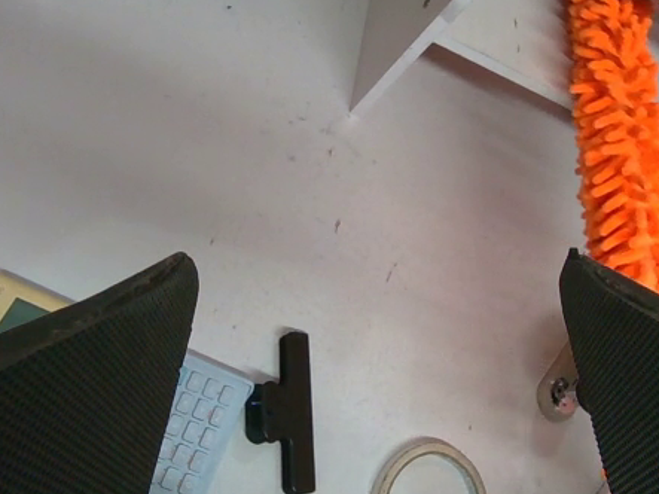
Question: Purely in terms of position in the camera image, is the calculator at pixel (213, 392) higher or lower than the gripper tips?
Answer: In the camera image, the calculator at pixel (213, 392) appears lower than the gripper tips.

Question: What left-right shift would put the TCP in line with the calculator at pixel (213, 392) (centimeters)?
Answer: 10.1 cm to the left to line up with the calculator at pixel (213, 392).

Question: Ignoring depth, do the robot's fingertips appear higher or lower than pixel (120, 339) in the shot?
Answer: The robot's fingertips are higher in the shot.

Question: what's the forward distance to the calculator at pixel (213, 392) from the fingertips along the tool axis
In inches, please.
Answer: Roughly 2.0 in ahead of the tips.

